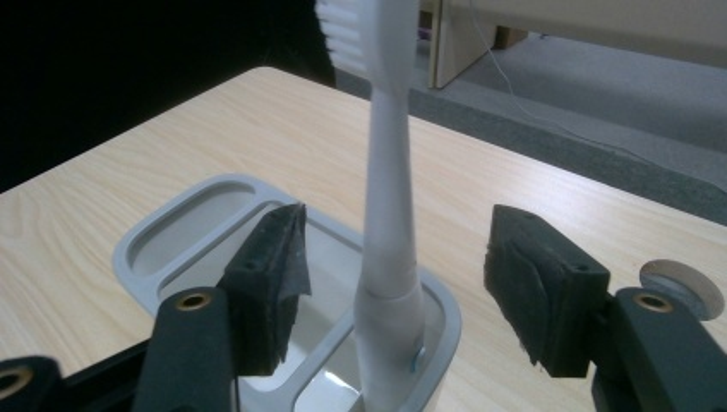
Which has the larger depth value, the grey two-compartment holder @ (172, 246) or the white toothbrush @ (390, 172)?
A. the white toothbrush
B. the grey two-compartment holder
B.
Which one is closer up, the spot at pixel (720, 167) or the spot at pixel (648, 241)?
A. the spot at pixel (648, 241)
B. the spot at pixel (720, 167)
A.
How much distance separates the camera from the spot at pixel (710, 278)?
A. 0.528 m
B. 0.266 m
B.
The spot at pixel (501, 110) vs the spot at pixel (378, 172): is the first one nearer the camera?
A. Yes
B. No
B.
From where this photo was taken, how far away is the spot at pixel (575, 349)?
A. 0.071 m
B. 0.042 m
A.
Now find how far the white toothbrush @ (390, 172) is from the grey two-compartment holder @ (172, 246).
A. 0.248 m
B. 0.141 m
B.
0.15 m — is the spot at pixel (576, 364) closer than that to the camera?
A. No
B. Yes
B.
